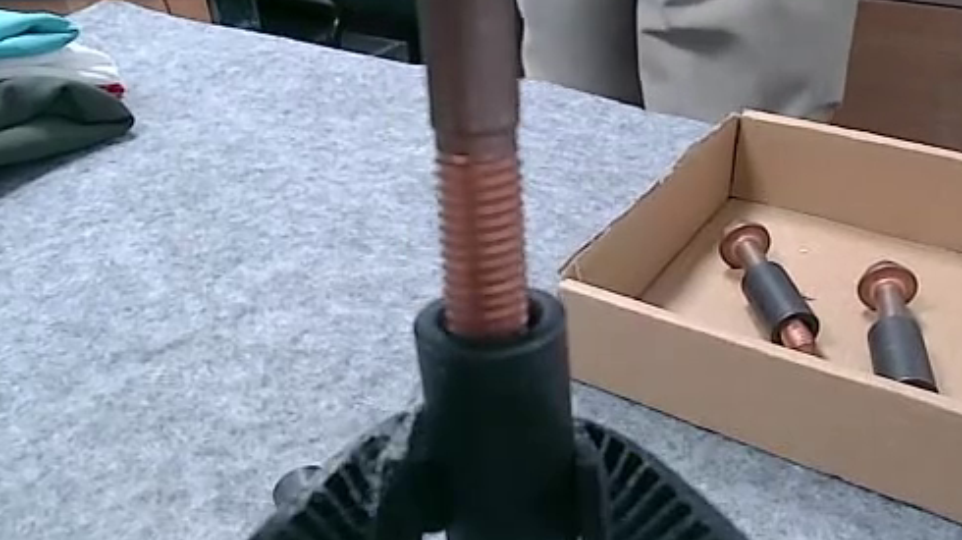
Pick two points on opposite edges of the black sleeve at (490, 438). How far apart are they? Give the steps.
Actual size ≈ 2.2 cm
Endpoints: (413, 445), (574, 431)
Size in the image = √((574 - 413)² + (445 - 431)²) = 162 px
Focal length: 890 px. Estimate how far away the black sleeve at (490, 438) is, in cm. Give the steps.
Depth = focal length · actual size / size in the image = 890 · 2.2 / 162 = 12.1 cm
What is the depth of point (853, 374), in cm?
24.5
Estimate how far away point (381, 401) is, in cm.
30.3
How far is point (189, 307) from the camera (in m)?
0.353
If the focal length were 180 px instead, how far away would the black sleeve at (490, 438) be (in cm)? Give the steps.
Depth = focal length · actual size / size in the image = 180 · 2.2 / 162 = 2.4 cm
